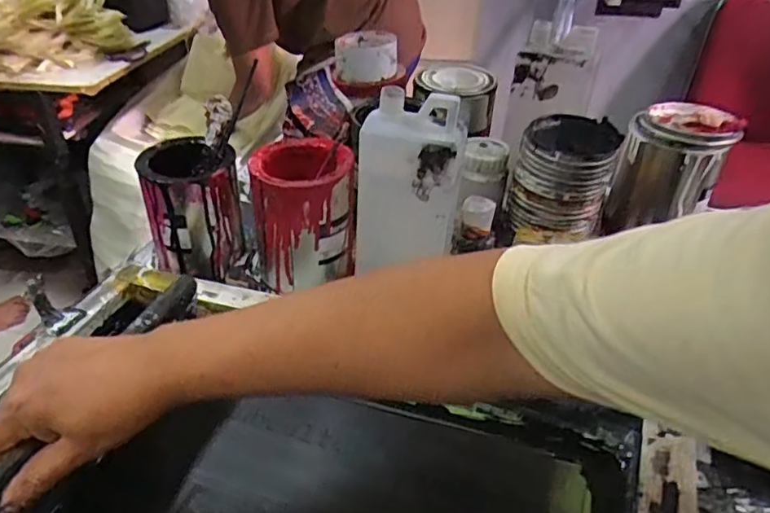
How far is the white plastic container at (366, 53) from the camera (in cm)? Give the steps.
Edges: (334, 56), (397, 56)
Real span ≈ 8.6 cm
Apparent span = 397 − 334 = 63 px
Focal length ≈ 580 px
Depth = focal length × real span / apparent span = 580 × 8.6 / 63 = 79.2 cm
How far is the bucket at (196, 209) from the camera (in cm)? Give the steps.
Edges: (198, 136), (198, 278)
Real span ≈ 16.7 cm
Apparent span = 278 − 136 = 142 px
Depth = focal length × real span / apparent span = 580 × 16.7 / 142 = 68.2 cm
